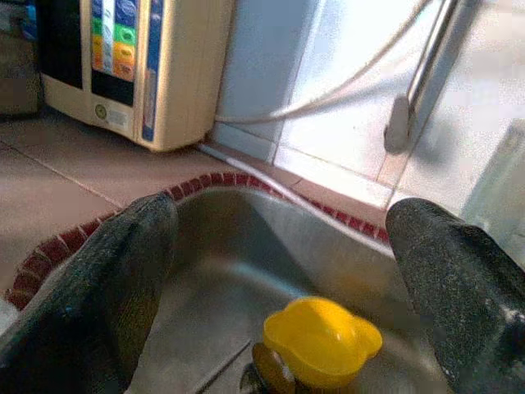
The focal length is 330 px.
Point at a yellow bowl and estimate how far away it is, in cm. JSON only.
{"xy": [323, 342], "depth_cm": 39.2}
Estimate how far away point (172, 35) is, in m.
0.368
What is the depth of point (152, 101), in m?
0.402
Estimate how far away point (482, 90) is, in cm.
40.1
